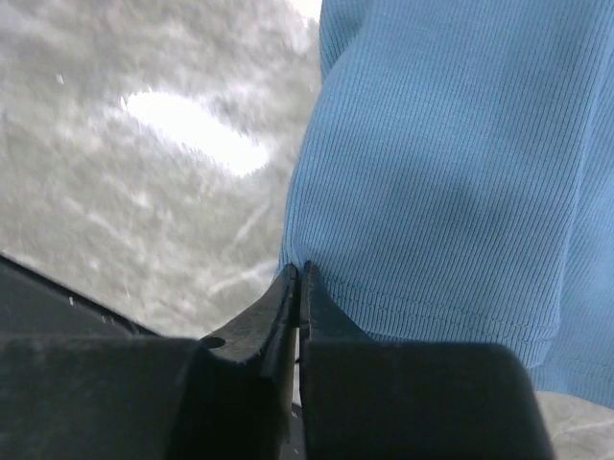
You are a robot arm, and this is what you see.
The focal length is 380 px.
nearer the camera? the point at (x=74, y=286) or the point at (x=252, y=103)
the point at (x=252, y=103)

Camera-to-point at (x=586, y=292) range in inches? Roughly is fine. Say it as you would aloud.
six inches

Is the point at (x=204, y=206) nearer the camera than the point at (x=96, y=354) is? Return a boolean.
false

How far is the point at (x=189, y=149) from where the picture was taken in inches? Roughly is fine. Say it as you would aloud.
six inches

